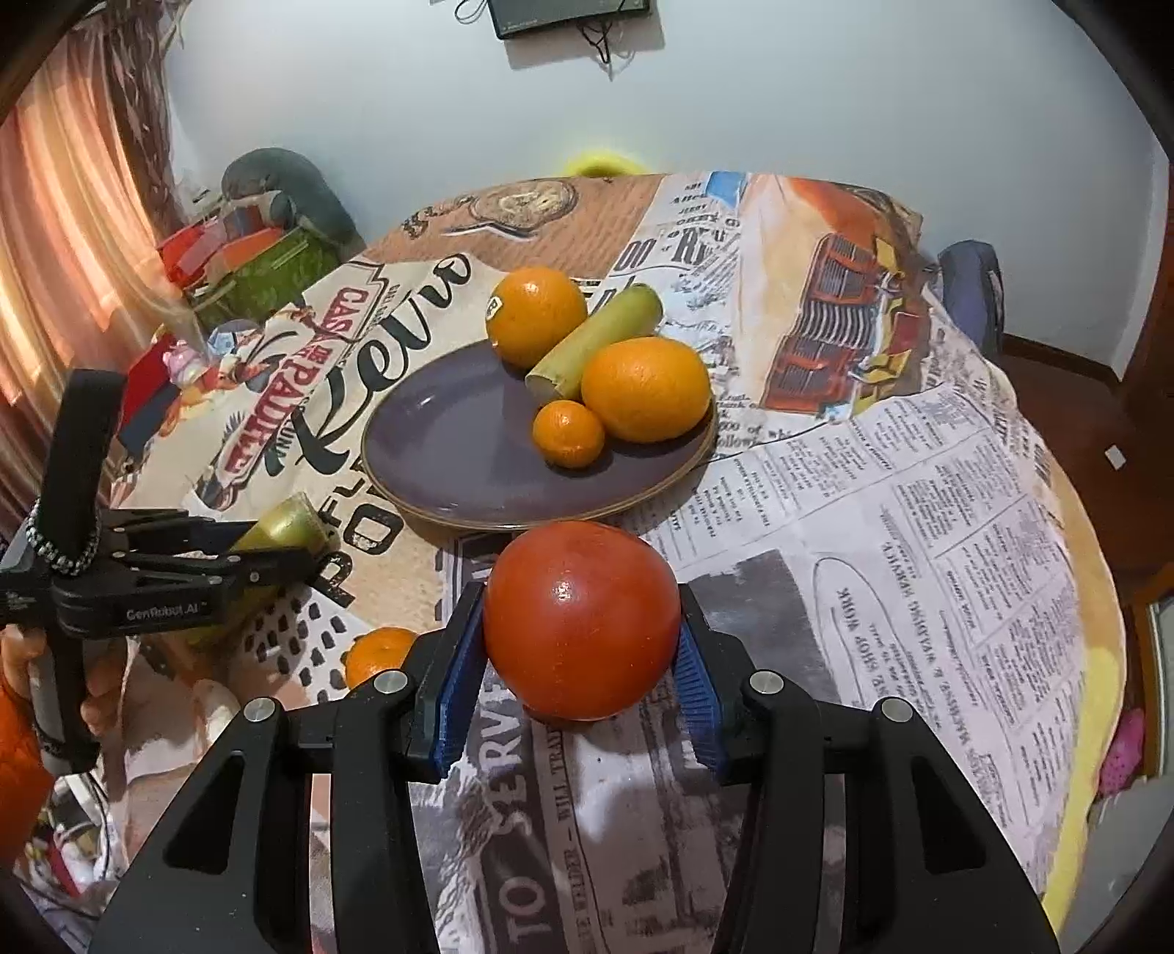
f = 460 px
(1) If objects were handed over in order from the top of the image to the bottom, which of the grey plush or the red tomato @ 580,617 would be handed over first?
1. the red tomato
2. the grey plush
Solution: 2.
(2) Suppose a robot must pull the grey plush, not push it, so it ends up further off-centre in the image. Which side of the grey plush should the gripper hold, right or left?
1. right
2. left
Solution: 2.
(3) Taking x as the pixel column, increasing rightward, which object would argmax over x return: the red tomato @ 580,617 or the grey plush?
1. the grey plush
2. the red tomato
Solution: 2.
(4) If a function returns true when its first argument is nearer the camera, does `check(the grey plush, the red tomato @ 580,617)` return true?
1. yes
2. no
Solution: 2.
